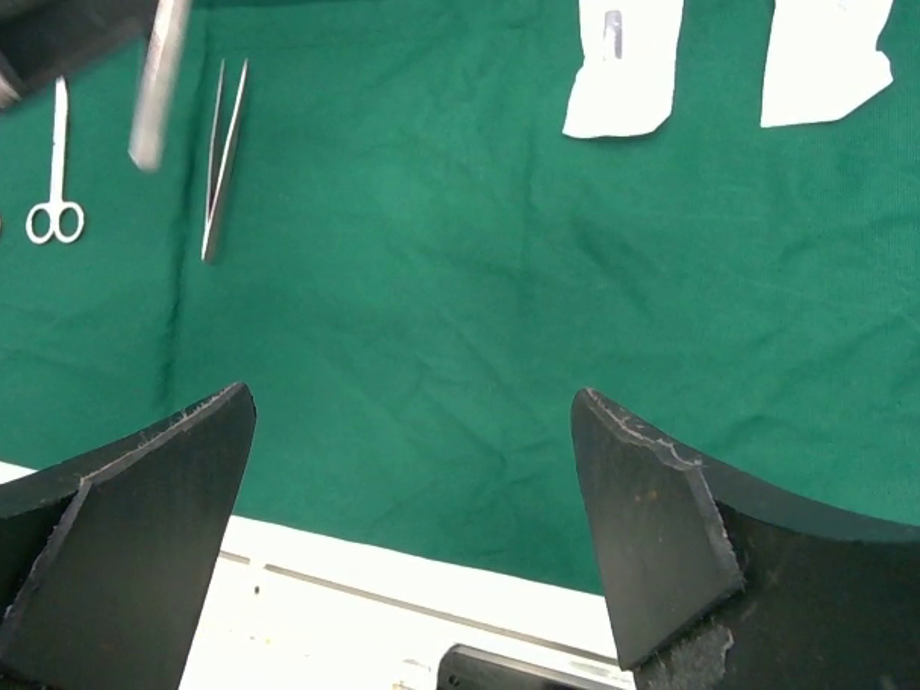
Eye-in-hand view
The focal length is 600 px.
I need to move sideways to line up with the green cloth at <440, 264>, and the move is 0.3 in to the right.
The range from the camera to the green cloth at <440, 264> is 13.2 in.
The sideways correction needed to align the end effector with the thin metal tweezers at <220, 158> is 5.3 in to the left.
With respect to the gripper tips, the lateral displacement of the small scissors at <56, 205> is 10.7 in to the left.
The distance from the fingertips to the small white packet at <632, 3> is 10.5 in.
